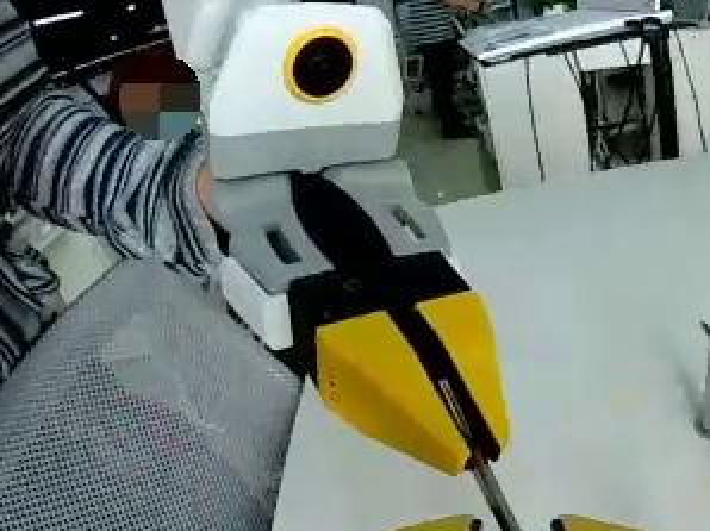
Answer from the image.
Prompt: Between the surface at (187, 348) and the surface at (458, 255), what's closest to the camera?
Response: the surface at (187, 348)

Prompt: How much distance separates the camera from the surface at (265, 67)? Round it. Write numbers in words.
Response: six inches

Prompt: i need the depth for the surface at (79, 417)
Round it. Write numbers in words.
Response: ten inches

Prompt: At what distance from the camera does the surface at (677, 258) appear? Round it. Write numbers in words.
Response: fourteen inches

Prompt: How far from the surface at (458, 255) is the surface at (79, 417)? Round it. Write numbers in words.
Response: fourteen inches

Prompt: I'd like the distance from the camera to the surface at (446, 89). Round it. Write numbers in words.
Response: one hundred thirty-eight inches

